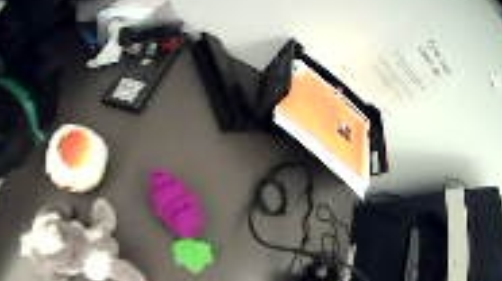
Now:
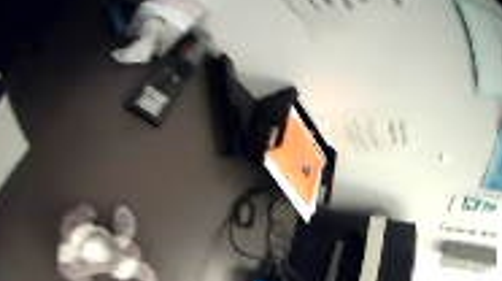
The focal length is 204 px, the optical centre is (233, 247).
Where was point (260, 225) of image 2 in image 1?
[296, 211]
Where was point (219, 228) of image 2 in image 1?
[238, 218]
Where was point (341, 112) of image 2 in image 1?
[361, 52]
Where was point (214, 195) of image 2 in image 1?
[227, 180]
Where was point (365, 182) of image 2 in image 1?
[425, 142]
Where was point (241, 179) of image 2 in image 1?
[262, 157]
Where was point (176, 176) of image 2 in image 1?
[167, 160]
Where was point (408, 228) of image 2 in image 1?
[494, 199]
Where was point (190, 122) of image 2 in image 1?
[180, 104]
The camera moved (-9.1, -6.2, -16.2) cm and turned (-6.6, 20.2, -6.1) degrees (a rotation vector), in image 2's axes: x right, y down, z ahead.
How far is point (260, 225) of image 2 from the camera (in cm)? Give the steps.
Same point in image 1: (296, 211)
Lens distortion: small
With the camera's turn undone = (296, 211) rotated by (6.6, -20.2, 6.1) degrees = (227, 191)
Parallax in y = 191 - 225 = -34 px
Pixels from centre = 191 - 247 = -56 px
Depth = (focal length · move down - pixels from centre · move ahead) / parallax = (204 · (-6.2) - (-56) · (-16.2)) / (-34) = (-1264.8 - 907.2) / (-34) = -2172 / (-34) = 63.9 cm
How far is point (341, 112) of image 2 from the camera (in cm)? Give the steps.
Same point in image 1: (361, 52)
Lens distortion: too large to triangulate
Depth ≈ 51.7 cm
